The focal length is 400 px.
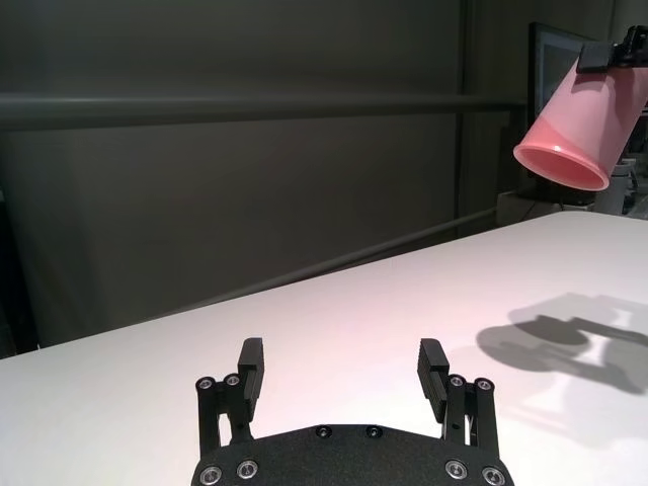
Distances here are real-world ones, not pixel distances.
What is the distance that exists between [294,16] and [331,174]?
40.0 cm

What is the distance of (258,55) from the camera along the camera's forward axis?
2.994ft

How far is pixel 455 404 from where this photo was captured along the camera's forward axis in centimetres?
13.5

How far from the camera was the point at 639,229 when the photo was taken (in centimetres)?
67.0

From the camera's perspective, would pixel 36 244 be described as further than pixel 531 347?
Yes

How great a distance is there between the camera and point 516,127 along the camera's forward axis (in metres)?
1.36

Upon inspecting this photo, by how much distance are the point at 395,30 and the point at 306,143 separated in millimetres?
465

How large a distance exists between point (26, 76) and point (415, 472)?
32.75 inches

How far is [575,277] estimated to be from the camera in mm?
484

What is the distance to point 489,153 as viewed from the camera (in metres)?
1.54

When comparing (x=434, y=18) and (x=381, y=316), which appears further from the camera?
(x=434, y=18)

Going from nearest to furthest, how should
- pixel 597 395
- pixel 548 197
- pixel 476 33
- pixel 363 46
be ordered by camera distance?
pixel 597 395, pixel 363 46, pixel 548 197, pixel 476 33

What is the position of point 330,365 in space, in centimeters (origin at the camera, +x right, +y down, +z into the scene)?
(0.8, 10.2, 33.1)

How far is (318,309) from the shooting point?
0.43m

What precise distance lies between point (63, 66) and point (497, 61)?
1.44 meters

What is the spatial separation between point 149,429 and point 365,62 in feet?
3.56

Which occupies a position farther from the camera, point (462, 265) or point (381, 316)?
point (462, 265)

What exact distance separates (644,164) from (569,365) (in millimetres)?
1565

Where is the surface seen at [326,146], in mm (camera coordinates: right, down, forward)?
(16, -260, 1073)

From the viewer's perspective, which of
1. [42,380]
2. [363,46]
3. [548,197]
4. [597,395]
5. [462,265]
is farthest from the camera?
[548,197]

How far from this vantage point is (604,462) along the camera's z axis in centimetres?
22.7

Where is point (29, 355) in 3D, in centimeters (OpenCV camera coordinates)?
(-26.7, 10.4, 36.1)

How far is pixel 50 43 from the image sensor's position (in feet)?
2.19
